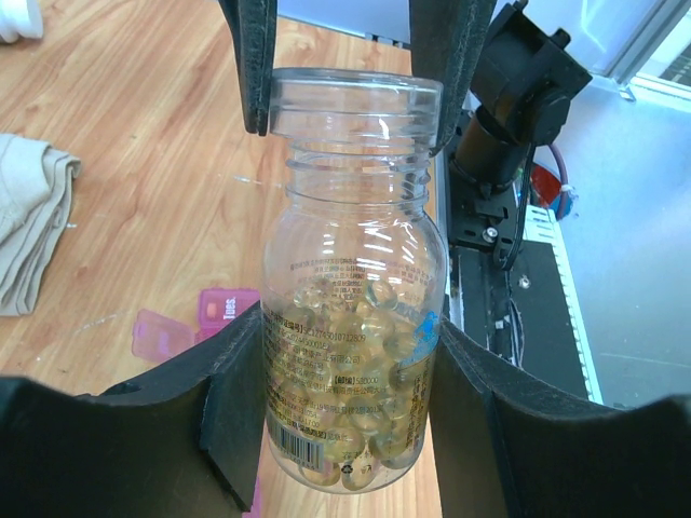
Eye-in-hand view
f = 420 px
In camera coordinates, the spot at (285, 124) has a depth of 0.09 metres.
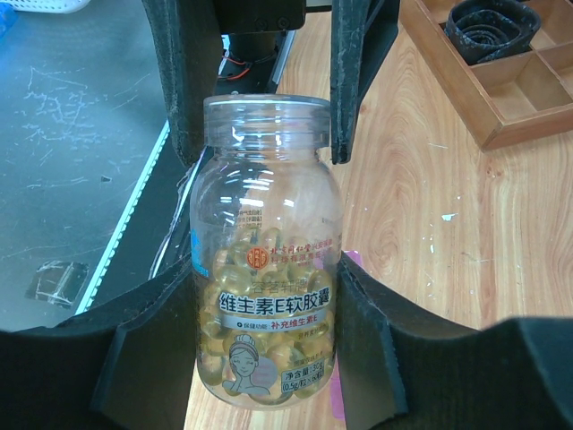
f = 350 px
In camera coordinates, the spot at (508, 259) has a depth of 0.35 metres.
